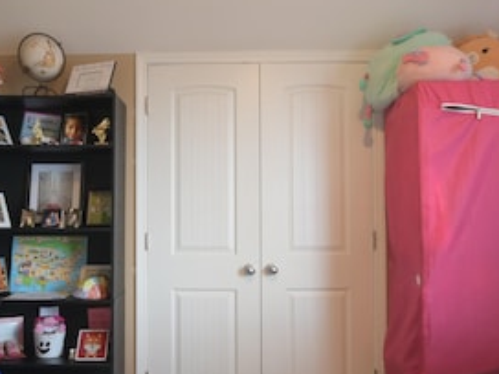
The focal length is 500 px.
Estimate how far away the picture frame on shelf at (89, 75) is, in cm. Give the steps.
Edge pixels: (67, 79), (113, 75)
Actual size ≈ 23.3 cm
Apparent size = sqrt((113 - 67)^2 + (79 - 75)^2) = 46 px
Distance from the camera = focal length * actual size / apparent size = 500 * 23.3 / 46 = 253.3 cm
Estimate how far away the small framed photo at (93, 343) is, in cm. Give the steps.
Edge pixels: (74, 349), (109, 349)
Actual size ≈ 17.2 cm
Apparent size = 109 - 74 = 35 px
Distance from the camera = focal length * actual size / apparent size = 500 * 17.2 / 35 = 245.7 cm
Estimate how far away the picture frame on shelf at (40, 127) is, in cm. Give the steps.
Edge pixels: (20, 128), (61, 128)
Actual size ≈ 20.5 cm
Apparent size = 61 - 20 = 41 px
Distance from the camera = focal length * actual size / apparent size = 500 * 20.5 / 41 = 250.0 cm
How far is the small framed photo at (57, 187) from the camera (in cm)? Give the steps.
Edge pixels: (29, 187), (82, 187)
Actual size ≈ 27.3 cm
Apparent size = 82 - 29 = 53 px
Distance from the camera = focal length * actual size / apparent size = 500 * 27.3 / 53 = 257.5 cm
